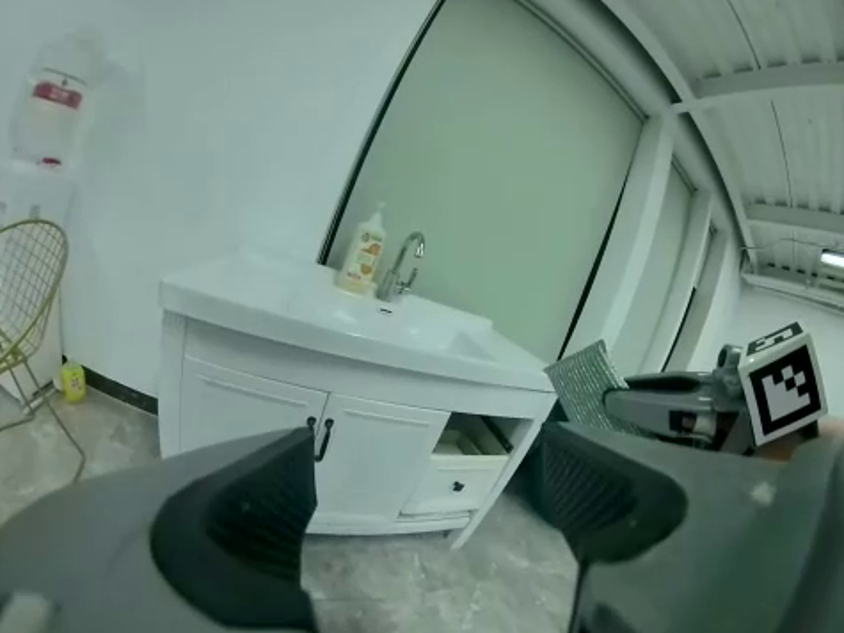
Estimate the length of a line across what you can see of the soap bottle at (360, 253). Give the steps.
Actual span ≈ 23.5 cm
Edge pixels: (353, 292), (368, 219)
Apparent span = √((368 − 353)² + (292 − 219)²) = 75 px
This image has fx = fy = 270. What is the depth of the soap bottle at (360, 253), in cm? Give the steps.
Depth = focal length × actual span ÷ apparent span = 270 × 23.5 ÷ 75 = 84.6 cm
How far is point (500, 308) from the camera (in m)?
1.293
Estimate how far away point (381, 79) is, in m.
0.779
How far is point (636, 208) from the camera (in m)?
1.355
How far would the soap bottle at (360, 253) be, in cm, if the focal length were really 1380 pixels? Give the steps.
Depth = focal length × actual span ÷ apparent span = 1380 × 23.5 ÷ 75 = 432.4 cm
